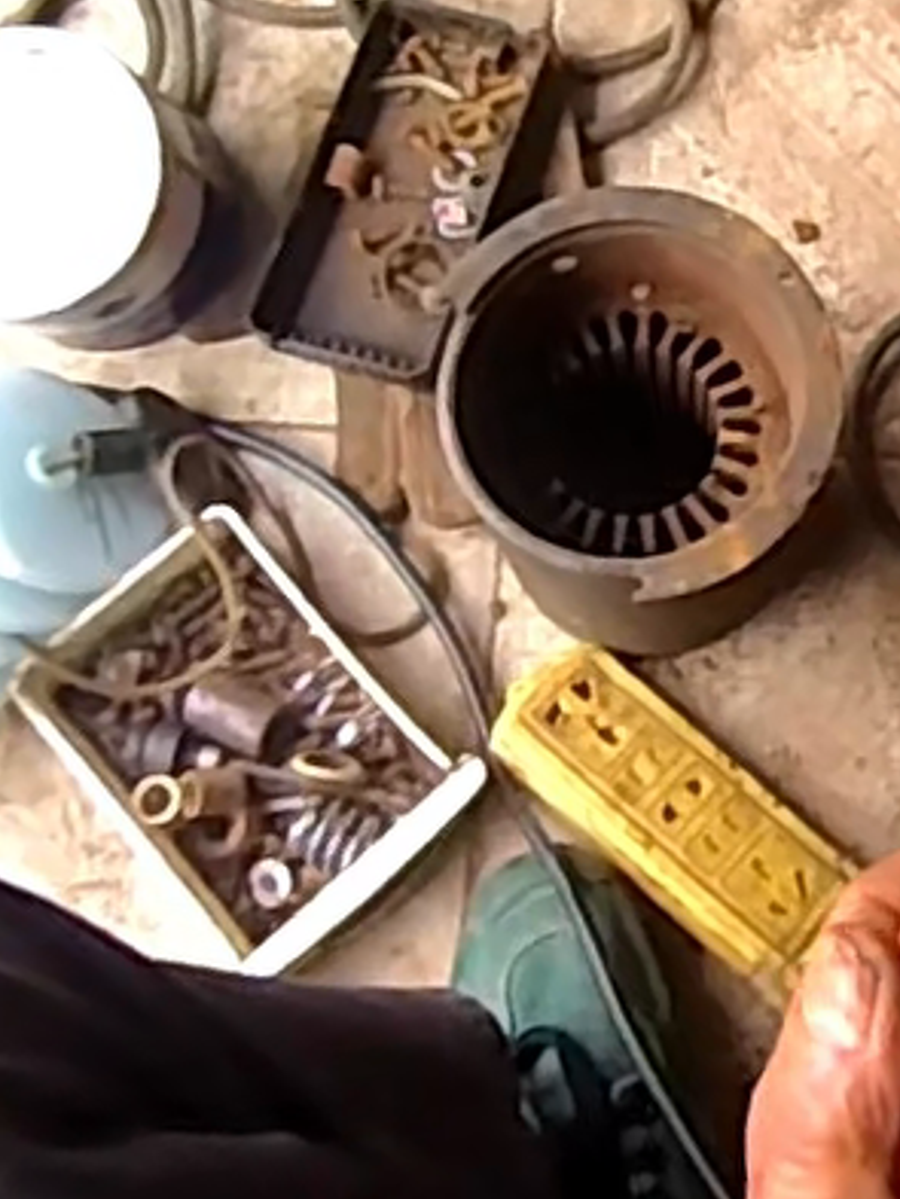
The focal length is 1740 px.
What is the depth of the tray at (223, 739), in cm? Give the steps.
Edges: (109, 589), (388, 898)
Real size ≈ 17.5 cm
Size in pixels = √((388 − 109)² + (898 − 589)²) = 416 px
Depth = focal length × real size / size in pixels = 1740 × 17.5 / 416 = 73.2 cm
